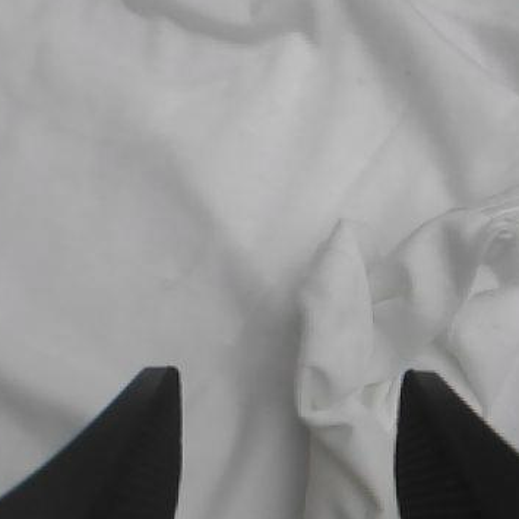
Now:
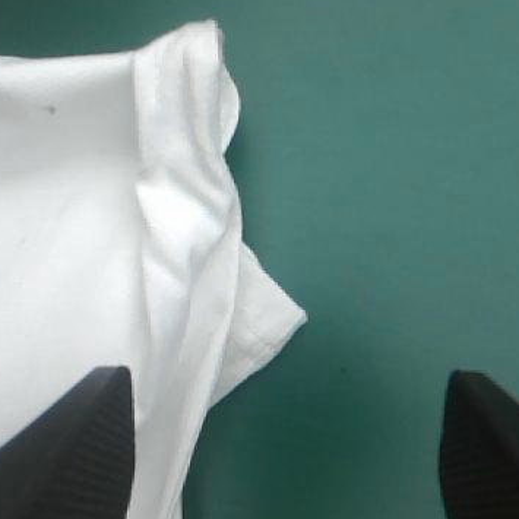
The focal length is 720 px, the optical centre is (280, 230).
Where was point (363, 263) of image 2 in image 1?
out of view
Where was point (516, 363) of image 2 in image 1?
out of view
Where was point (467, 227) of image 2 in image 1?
out of view
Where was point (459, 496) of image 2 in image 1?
on the gripper
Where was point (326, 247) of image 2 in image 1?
out of view
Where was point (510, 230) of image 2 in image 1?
out of view
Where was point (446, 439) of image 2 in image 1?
on the gripper
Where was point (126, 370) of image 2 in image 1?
on the gripper
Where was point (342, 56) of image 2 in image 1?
out of view
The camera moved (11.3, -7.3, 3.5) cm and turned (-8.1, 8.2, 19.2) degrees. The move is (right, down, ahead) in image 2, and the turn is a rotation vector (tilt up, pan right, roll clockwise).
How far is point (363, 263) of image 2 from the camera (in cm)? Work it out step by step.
Match in image 1: out of view, so can't triangulate
Depth ≈ 24.0 cm
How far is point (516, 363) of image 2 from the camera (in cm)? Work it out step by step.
Match in image 1: out of view, so can't triangulate
Depth ≈ 23.6 cm
